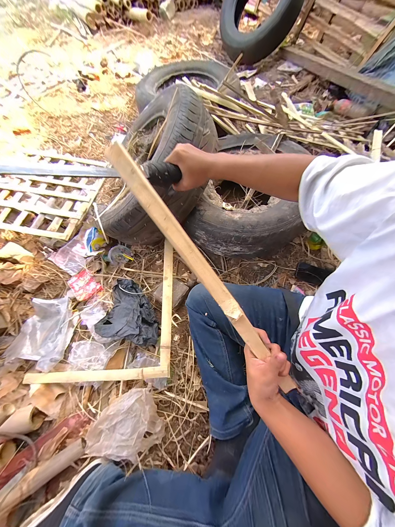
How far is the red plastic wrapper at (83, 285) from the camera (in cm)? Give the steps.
Endpoints: (72, 293), (94, 278)
Actual size ~ 12.1 cm
Size in pixels = sqrt((94 - 72)**2 + (293 - 278)**2) = 27 px
Focal length ~ 170 px
Depth = focal length * actual size / size in pixels = 170 * 12.1 / 27 = 76.2 cm
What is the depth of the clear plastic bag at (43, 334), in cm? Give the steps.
Endpoints: (67, 296), (5, 362)
Actual size ~ 35.4 cm
Size in pixels = sqrt((67 - 5)**2 + (362 - 296)**2) = 91 px
Depth = focal length * actual size / size in pixels = 170 * 35.4 / 91 = 66.1 cm
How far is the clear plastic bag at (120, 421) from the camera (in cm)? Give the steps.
Endpoints: (86, 433), (164, 433)
Actual size ~ 22.7 cm
Size in pixels = 164 - 86 = 78 px
Depth = focal length * actual size / size in pixels = 170 * 22.7 / 78 = 49.5 cm
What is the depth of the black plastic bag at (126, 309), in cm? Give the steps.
Endpoints: (131, 279), (131, 342)
Actual size ~ 23.1 cm
Size in pixels = 342 - 279 = 63 px
Depth = focal length * actual size / size in pixels = 170 * 23.1 / 63 = 62.3 cm
